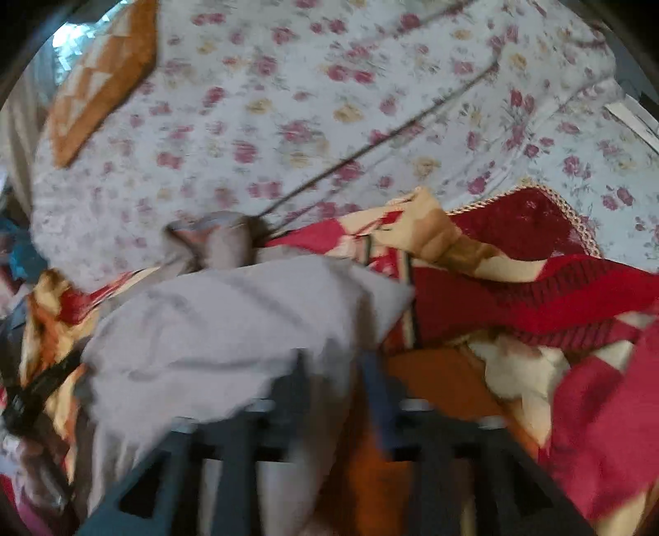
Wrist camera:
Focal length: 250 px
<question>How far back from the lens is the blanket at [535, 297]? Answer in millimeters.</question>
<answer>148</answer>
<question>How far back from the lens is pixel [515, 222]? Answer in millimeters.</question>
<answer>183</answer>
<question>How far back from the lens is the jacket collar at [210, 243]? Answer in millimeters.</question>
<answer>254</answer>
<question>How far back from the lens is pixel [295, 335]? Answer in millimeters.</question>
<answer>148</answer>
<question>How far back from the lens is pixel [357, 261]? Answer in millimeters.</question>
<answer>235</answer>
